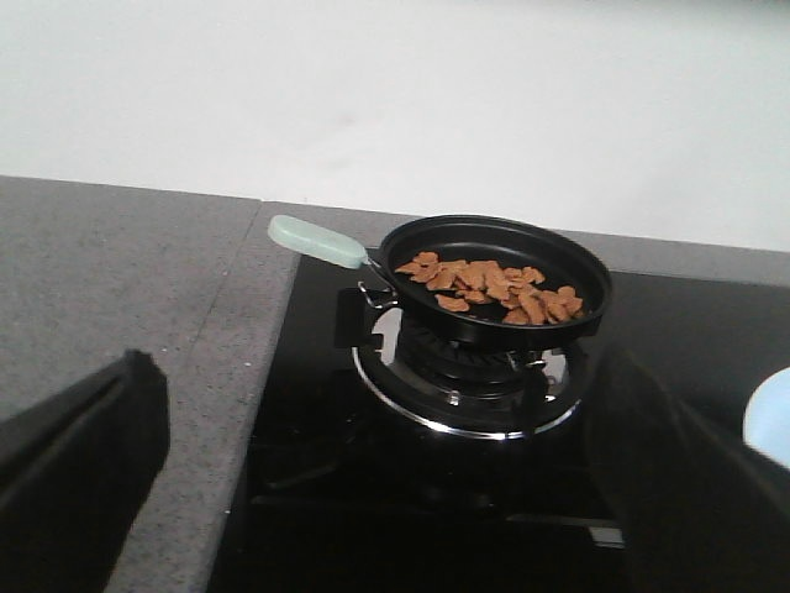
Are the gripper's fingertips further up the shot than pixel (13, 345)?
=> no
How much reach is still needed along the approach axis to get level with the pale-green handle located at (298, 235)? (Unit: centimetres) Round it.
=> 26 centimetres
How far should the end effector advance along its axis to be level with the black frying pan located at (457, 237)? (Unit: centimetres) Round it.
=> 38 centimetres
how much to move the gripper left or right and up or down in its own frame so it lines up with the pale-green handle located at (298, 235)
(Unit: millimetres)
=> 56 millimetres to the left, 38 millimetres down
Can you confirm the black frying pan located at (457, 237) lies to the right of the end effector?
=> yes
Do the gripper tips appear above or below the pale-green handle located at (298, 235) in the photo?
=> below
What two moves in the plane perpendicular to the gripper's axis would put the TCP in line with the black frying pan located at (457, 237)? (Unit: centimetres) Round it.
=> 6 centimetres to the right, 8 centimetres down
